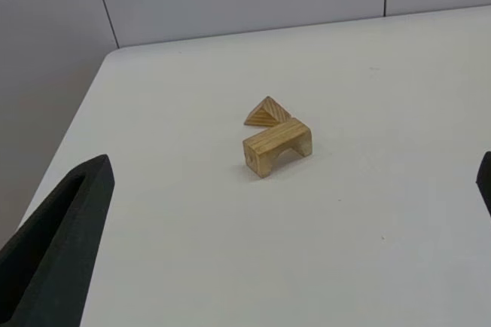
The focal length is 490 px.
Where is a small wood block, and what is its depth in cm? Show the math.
Pixel: (285, 136)
Edge pixels: (245, 163), (309, 131)
Size in the image = √((309 − 245)² + (163 − 131)²) = 72 px
Actual size ≈ 6.7 cm
Depth = focal length × actual size ÷ size in the image = 490 × 6.7 ÷ 72 = 45.6 cm
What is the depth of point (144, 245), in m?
0.41
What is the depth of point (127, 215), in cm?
43.9
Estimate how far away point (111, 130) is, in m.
0.55
